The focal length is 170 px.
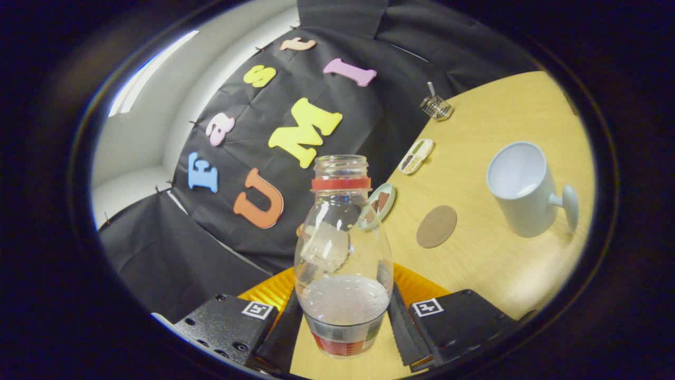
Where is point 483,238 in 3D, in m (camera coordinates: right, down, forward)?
(0.189, 0.064, 0.168)

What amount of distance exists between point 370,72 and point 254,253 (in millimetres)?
1359

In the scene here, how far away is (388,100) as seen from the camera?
0.73m

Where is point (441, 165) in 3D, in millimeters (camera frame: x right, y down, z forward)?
(266, -95, 406)

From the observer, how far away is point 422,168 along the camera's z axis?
0.51 meters

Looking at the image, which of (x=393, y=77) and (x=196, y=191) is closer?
(x=393, y=77)

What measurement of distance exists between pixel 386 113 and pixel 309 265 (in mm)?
867

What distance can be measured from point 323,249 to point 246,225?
0.98 m

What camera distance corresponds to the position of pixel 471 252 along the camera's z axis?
0.17 meters

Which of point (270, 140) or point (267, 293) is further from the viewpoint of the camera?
point (270, 140)

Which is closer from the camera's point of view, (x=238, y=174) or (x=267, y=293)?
(x=267, y=293)

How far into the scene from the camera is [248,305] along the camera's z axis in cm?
6.2

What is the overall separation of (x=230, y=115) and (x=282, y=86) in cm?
38.7

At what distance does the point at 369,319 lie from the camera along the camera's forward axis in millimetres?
74

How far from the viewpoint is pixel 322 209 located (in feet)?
0.29

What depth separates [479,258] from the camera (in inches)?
6.06

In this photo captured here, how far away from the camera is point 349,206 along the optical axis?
0.285ft
